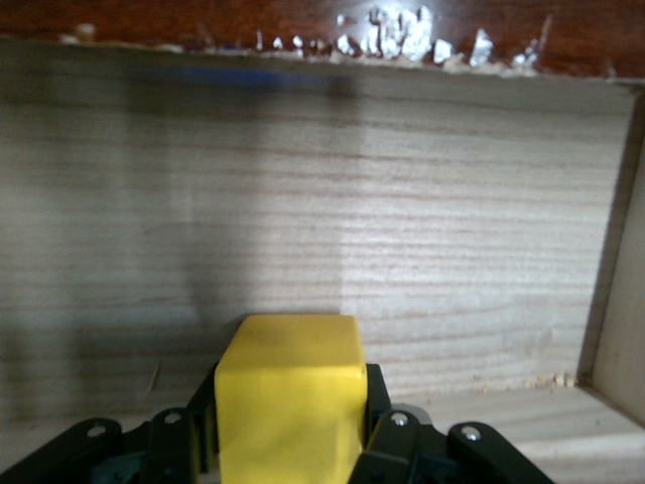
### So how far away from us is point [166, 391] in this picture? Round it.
Close to 18 cm.

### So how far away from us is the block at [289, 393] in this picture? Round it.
Close to 12 cm.

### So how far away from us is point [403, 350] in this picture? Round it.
Close to 19 cm.

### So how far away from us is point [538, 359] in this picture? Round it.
Close to 20 cm.

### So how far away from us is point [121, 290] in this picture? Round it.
Close to 17 cm.

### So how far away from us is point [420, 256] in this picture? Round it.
Close to 18 cm.

